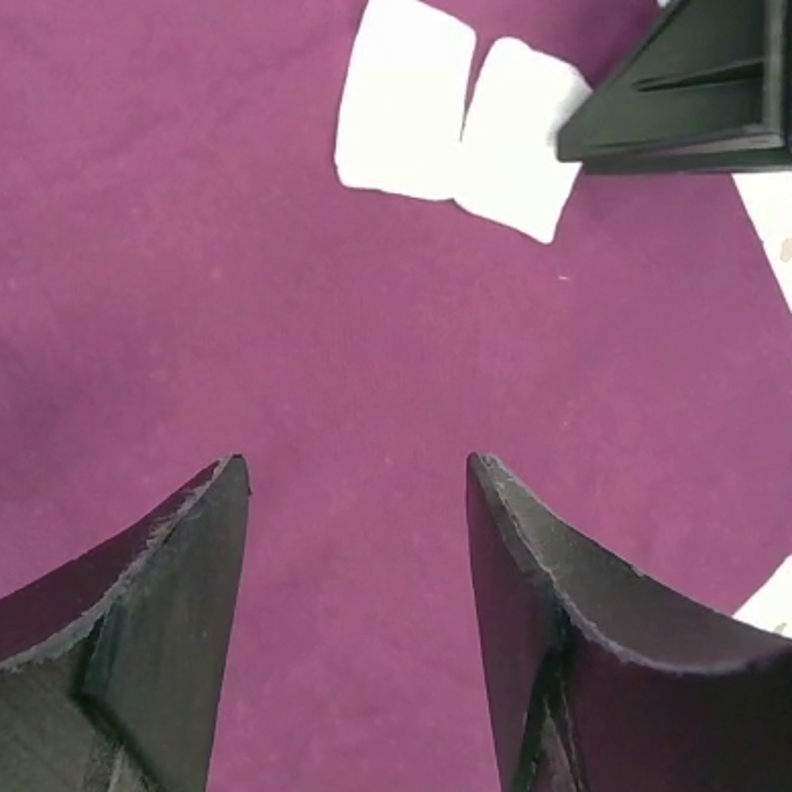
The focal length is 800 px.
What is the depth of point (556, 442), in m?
0.325
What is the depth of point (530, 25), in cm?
31.6
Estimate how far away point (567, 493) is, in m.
0.327
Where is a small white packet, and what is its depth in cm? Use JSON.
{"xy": [414, 51], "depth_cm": 29.2}
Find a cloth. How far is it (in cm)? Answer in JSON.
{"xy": [60, 261], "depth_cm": 24.6}
